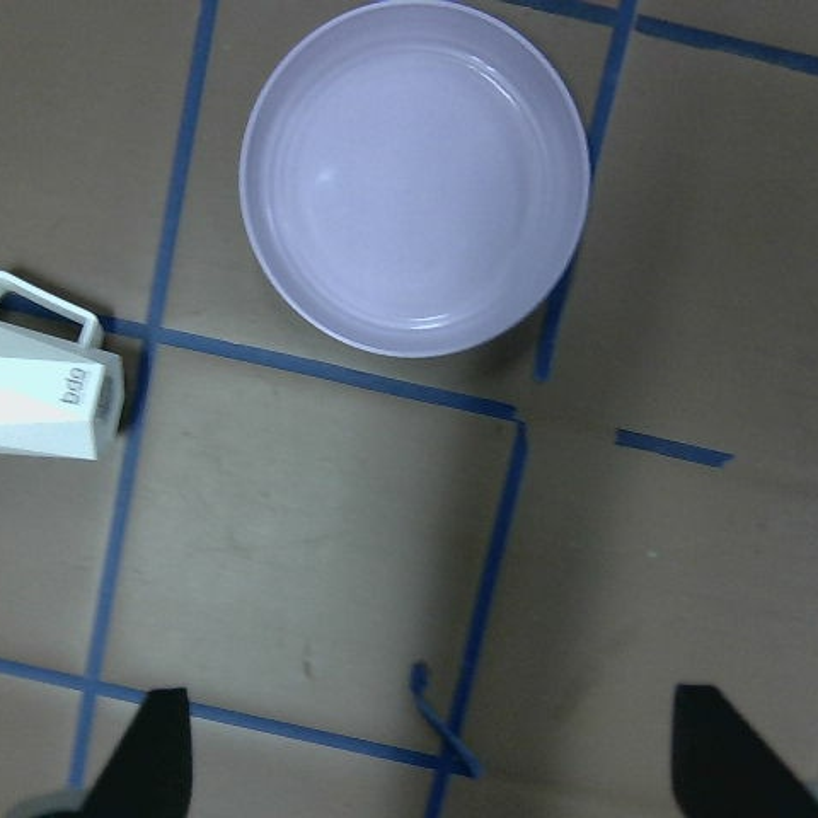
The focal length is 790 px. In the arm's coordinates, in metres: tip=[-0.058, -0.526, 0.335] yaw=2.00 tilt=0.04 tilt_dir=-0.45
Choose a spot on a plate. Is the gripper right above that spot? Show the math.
Plate: at (416, 161)
Where the gripper would land: (410, 433)
Error right in the picture ≈ 0.004 m
Error up in the picture ≈ 0.165 m
Picture right, in the arm's axes = (cos(yaw), sin(yaw)) = (cos(2.00), sin(2.00)) = (-0.416, 0.909)
Picture up, in the arm's axes = (-sin(yaw), cos(yaw)) = (-0.909, -0.416)
Move = error right * picture right + error up * picture up = 0.004 * (-0.416, 0.909) + 0.165 * (-0.909, -0.416) = (-0.152, -0.065) m
New position = tip + move = (-0.058, -0.526) + (-0.152, -0.065) = (-0.210, -0.591) m
Distance to move = sqrt((-0.152)^2 + (-0.065)^2) = 0.165 m
Lined up (within 0.02 m)? 0.165 >= 0.02, so no
